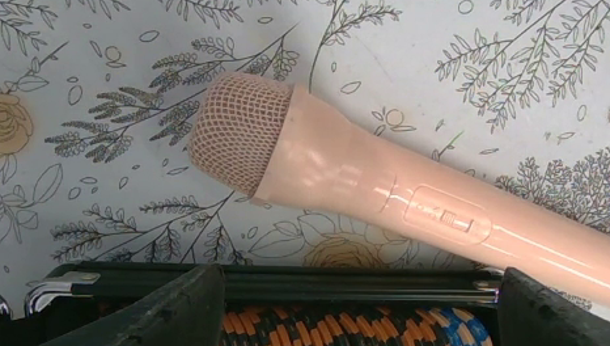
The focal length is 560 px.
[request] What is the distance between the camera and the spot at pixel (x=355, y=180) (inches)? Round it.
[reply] about 8 in
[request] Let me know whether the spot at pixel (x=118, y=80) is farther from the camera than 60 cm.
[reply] no
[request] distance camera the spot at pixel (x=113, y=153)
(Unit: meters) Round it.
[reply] about 0.25 m
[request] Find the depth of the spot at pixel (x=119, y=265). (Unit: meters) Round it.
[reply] about 0.25 m
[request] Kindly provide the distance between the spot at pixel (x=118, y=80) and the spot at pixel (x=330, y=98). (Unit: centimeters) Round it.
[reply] about 9 cm
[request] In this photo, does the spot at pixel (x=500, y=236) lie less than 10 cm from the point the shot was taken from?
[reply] no
